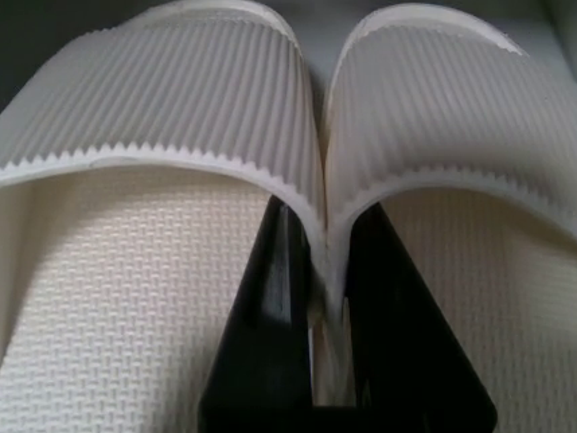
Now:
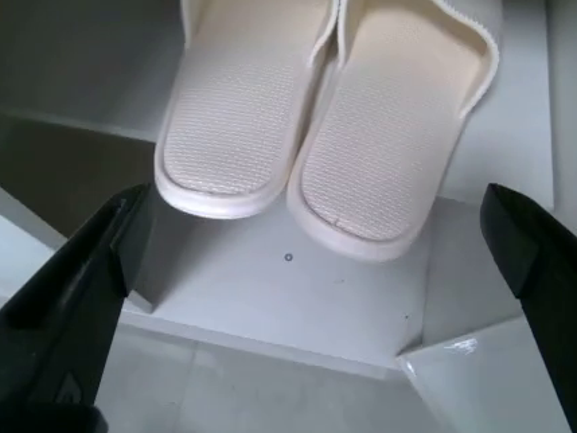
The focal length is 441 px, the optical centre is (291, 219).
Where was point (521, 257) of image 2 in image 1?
on the gripper
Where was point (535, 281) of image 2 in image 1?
on the gripper
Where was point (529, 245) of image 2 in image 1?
on the gripper
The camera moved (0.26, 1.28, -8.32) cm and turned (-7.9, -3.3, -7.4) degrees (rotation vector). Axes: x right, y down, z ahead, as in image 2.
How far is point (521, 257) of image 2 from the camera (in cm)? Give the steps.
Match in image 1: it moves with the camera, so can't triangulate
Depth by eye ≈ 10.5 cm
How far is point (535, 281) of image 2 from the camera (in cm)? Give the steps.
Match in image 1: it moves with the camera, so can't triangulate
Depth by eye ≈ 10.0 cm
